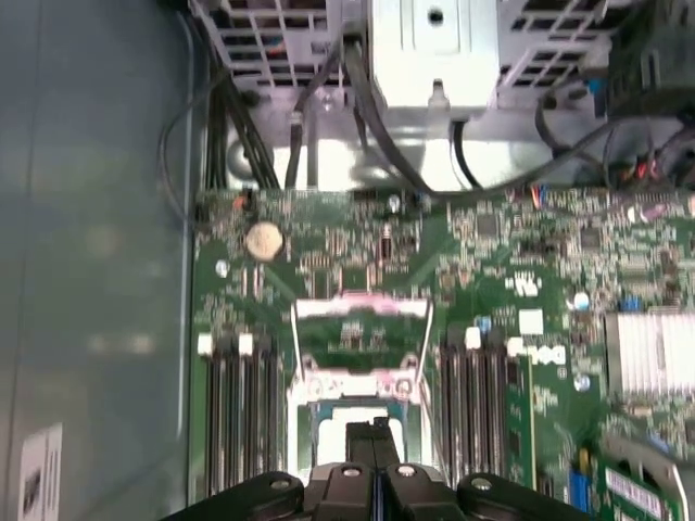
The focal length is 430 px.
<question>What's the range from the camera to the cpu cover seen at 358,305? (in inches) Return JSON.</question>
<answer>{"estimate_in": 9.2}</answer>
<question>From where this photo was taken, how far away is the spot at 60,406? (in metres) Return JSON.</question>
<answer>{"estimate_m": 0.128}</answer>
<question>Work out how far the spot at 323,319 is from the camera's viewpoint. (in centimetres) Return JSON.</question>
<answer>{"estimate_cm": 23.2}</answer>
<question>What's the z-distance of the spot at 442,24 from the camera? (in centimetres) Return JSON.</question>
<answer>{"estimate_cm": 16.4}</answer>
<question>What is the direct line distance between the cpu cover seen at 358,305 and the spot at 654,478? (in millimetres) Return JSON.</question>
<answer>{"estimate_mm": 148}</answer>
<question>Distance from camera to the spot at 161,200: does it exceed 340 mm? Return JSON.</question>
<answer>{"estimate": false}</answer>
